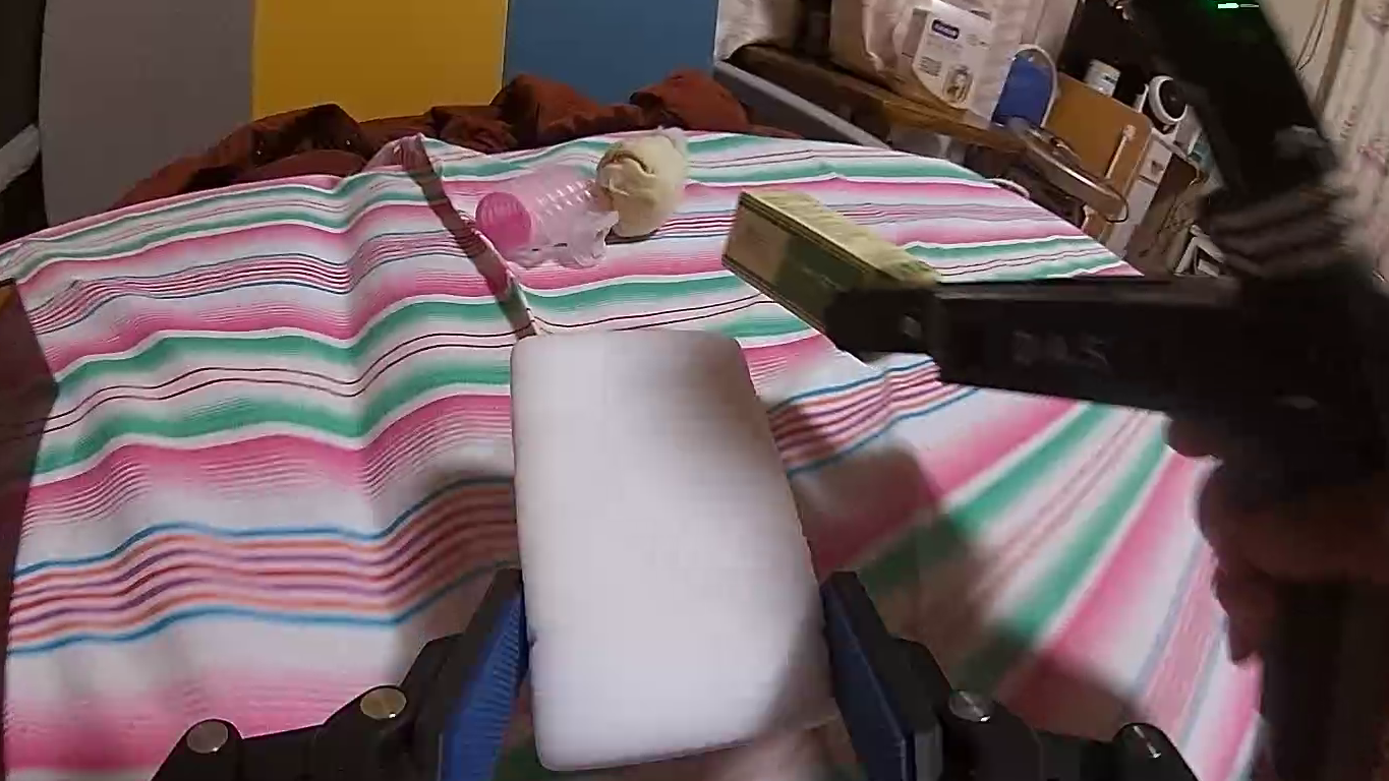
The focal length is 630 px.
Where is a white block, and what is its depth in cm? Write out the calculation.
Position in the image: (658, 549)
Edge pixels: (520, 556), (801, 530)
Apparent span = √((801 - 520)² + (556 - 530)²) = 282 px
Real span ≈ 5.5 cm
Depth = focal length · real span / apparent span = 630 · 5.5 / 282 = 12.3 cm
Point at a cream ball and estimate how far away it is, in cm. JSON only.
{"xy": [639, 177], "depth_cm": 30.9}
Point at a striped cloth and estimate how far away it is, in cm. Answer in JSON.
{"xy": [212, 356], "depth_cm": 19.6}
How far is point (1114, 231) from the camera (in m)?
1.82
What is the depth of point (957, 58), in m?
0.98
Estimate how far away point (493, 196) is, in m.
0.28
